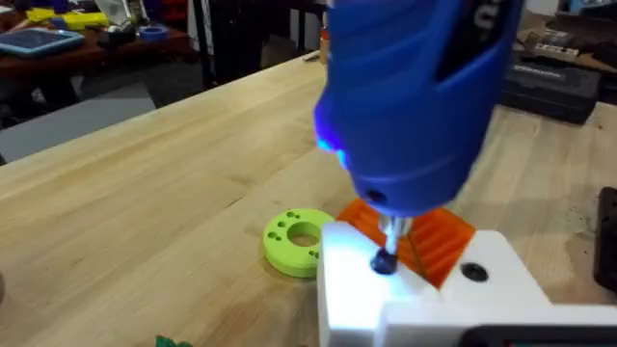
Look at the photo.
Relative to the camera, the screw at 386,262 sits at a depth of 9.8 centimeters.
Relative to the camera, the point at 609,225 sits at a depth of 38.0 centimeters.
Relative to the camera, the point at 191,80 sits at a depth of 288.4 centimeters.
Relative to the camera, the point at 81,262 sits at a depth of 34.8 centimeters.
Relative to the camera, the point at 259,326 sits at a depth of 30.2 centimeters.
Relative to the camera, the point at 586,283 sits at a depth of 34.7 centimeters.
